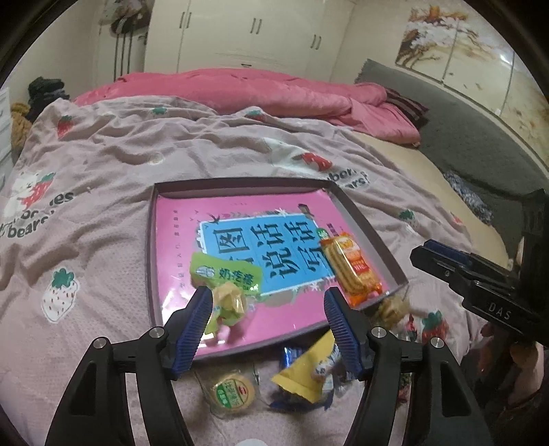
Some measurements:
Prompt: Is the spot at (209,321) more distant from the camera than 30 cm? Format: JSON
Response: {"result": false}

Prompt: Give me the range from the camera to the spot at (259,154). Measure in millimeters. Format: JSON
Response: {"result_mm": 412}

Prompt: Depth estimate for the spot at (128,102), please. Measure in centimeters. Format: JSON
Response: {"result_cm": 38}

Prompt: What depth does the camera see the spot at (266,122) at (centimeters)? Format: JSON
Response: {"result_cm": 51}

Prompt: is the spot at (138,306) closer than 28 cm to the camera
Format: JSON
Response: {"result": true}

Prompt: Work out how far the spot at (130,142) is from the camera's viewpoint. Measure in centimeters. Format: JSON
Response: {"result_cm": 31}

